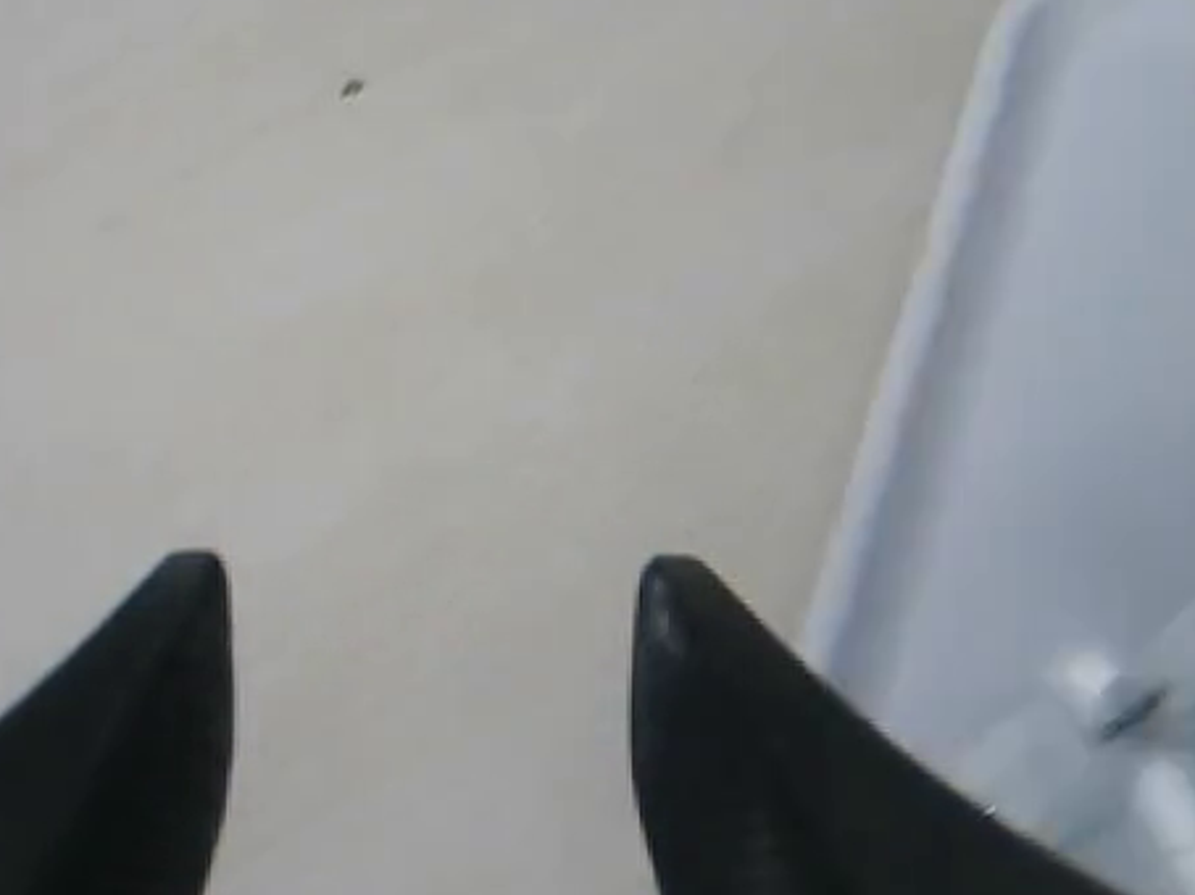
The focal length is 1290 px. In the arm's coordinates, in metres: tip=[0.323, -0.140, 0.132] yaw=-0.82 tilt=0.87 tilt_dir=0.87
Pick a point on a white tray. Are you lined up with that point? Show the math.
White tray: at (1054, 517)
Where the gripper would land, going straight down: (535, 841)
Error right in the picture ≈ 0.108 m
Error up in the picture ≈ 0.060 m
Picture right, in the arm's axes = (cos(yaw), sin(yaw)) = (cos(-0.82), sin(-0.82)) = (0.682, -0.731)
Picture up, in the arm's axes = (-sin(yaw), cos(yaw)) = (0.731, 0.682)
Move = error right · picture right + error up · picture up = 0.108 · (0.682, -0.731) + 0.060 · (0.731, 0.682) = (0.118, -0.038) m
Target = tip + move = (0.323, -0.140) + (0.118, -0.038) = (0.441, -0.178) m
Distance to move = √(0.118² + (-0.038)²) = 0.124 m
Lined up (within 0.02 m)? 0.124 ≥ 0.02, so no
